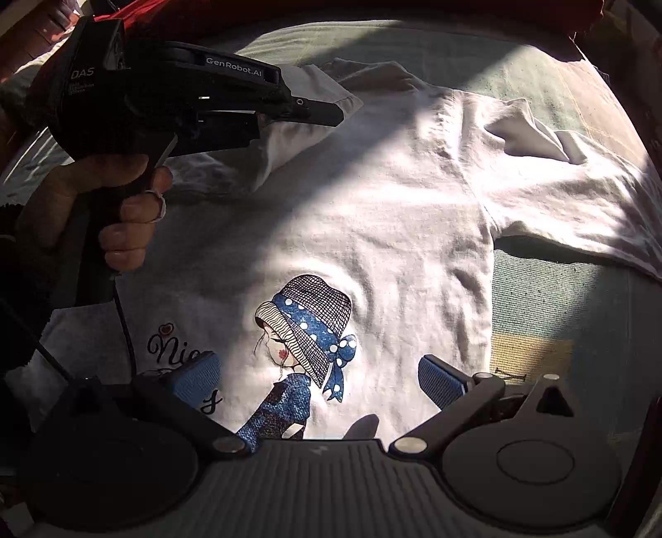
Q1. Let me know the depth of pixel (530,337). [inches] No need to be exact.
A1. 7 inches.

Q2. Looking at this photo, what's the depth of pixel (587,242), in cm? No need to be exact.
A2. 17 centimeters.

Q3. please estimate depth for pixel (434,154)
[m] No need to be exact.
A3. 0.23 meters.

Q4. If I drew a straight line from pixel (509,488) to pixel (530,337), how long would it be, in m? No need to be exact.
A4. 0.16 meters.

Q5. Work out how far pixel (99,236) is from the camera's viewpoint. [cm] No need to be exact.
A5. 14 centimeters.

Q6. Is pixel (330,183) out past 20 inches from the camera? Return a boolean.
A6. False

